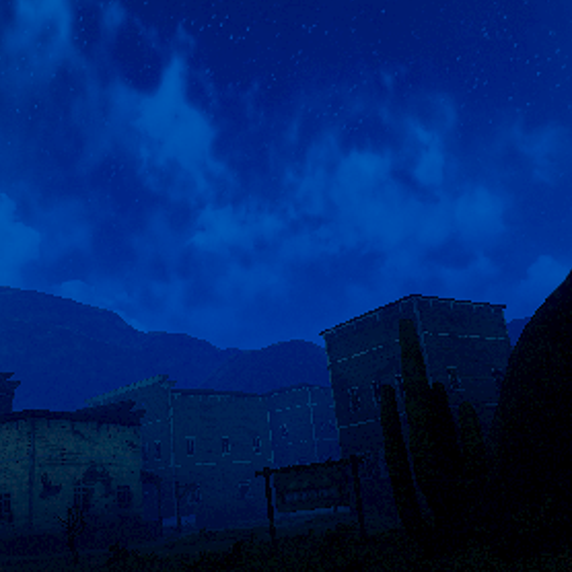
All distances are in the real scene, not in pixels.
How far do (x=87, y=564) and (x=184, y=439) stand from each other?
3640cm

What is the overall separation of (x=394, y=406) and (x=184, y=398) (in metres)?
48.7

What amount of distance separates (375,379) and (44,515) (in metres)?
19.8

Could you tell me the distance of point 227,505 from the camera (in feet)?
195

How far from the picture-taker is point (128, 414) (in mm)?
45745

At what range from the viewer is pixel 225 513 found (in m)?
59.1

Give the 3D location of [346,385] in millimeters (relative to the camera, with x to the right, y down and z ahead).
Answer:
(3738, 6129, 41069)

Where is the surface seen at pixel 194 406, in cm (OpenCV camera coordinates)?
(-826, 1079, 5980)

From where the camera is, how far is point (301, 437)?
3062 inches

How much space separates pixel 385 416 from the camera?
12326mm

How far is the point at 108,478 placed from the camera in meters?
41.5

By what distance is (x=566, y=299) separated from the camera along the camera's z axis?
1419 cm

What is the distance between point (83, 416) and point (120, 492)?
20.2 ft

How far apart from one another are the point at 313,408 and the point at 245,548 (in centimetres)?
5916

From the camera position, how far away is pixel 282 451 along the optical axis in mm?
78773

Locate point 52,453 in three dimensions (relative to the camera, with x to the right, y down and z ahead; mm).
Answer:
(-13210, 9449, 37580)

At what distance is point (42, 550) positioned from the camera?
3562 cm
